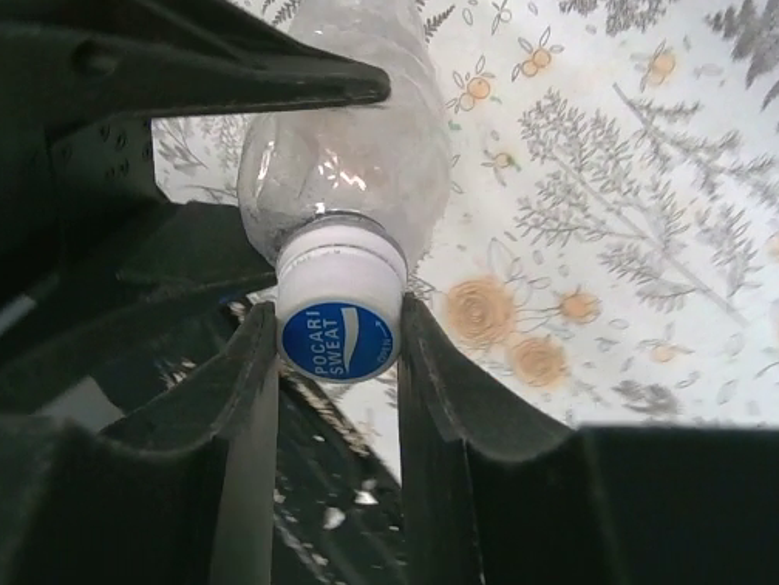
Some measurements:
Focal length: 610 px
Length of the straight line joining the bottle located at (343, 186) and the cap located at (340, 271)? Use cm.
~3.0 centimeters
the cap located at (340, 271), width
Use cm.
Something like 2.7 centimeters.
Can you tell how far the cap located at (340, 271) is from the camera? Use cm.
That's 13.0 centimeters.
